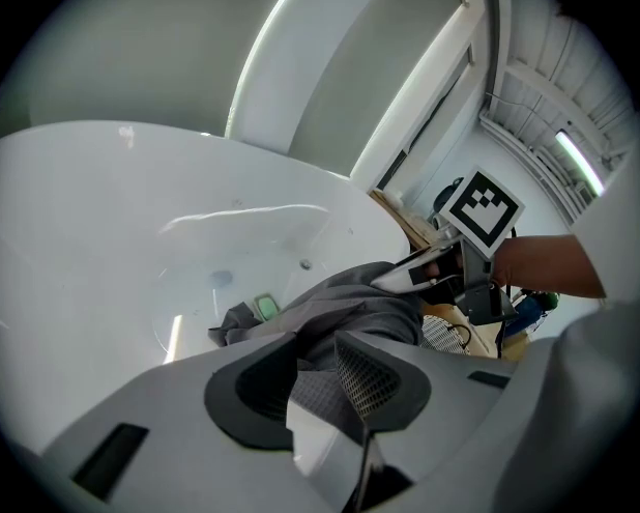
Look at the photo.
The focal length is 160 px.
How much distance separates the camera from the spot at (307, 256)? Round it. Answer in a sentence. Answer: The spot at (307, 256) sits about 83 centimeters away.
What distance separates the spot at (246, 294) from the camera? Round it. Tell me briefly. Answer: 55 centimeters or so.
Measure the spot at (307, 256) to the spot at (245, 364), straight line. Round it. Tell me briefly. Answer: Around 78 centimeters.
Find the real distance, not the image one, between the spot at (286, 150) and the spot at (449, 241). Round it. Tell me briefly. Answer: About 67 centimeters.
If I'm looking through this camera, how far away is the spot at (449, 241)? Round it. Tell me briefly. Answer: Roughly 15 centimeters from the viewpoint.
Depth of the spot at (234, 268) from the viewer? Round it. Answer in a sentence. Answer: It's 58 centimeters away.
